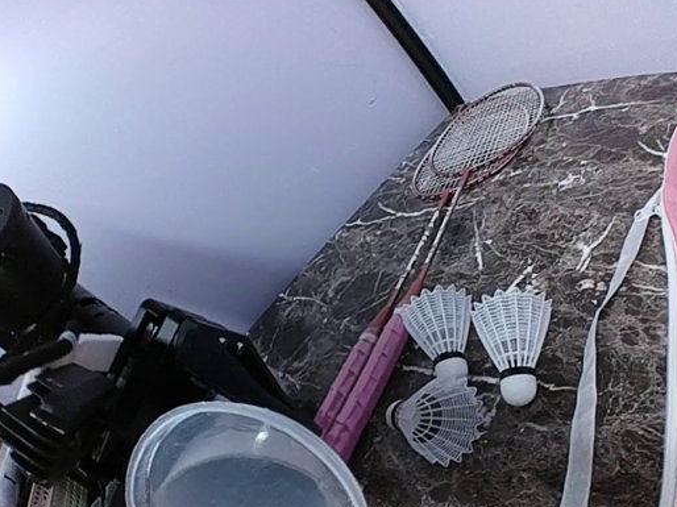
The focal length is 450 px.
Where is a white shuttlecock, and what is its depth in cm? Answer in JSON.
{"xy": [513, 318], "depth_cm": 30.7}
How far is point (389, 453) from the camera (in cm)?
35.7
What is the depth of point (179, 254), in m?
0.683
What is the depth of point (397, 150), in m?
0.843
